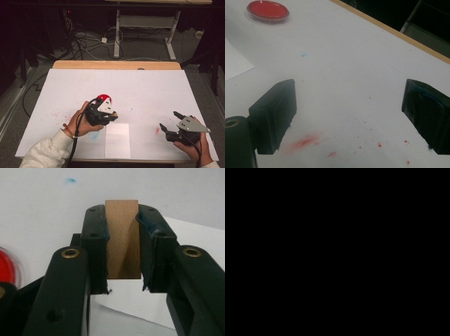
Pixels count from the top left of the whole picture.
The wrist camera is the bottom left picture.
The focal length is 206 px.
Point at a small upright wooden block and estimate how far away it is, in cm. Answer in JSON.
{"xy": [122, 238], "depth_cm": 10.1}
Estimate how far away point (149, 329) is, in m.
0.173
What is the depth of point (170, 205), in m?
0.212
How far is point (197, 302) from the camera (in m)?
0.060
